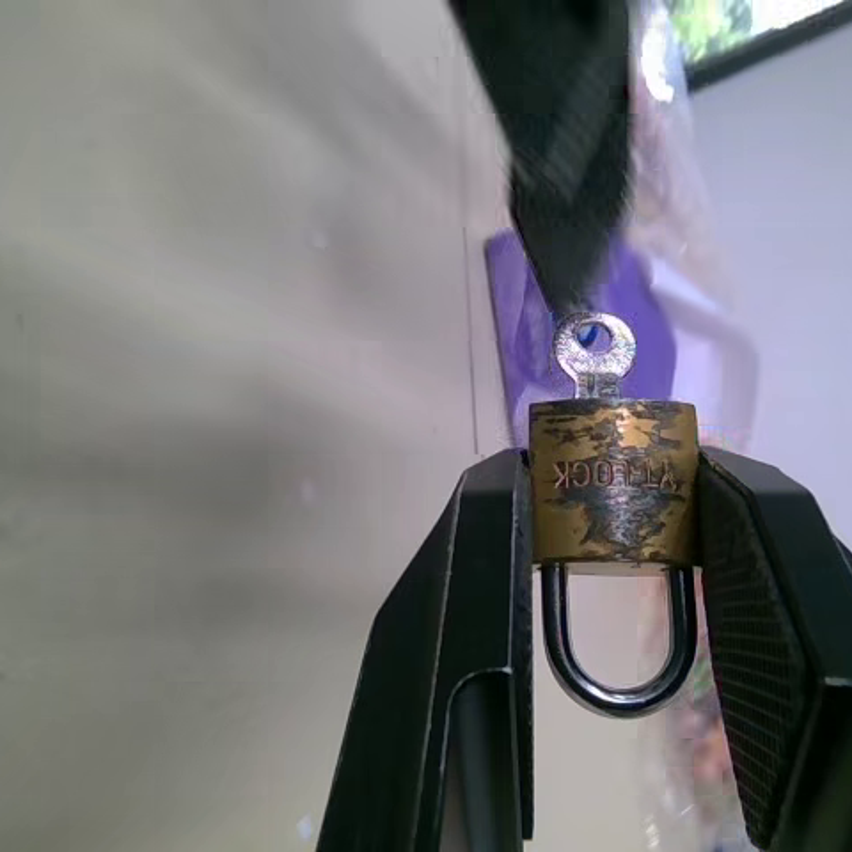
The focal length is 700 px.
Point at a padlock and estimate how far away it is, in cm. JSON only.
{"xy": [615, 460], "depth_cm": 9.3}
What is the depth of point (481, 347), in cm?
34.6
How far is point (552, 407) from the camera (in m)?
0.098
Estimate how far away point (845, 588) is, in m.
0.066
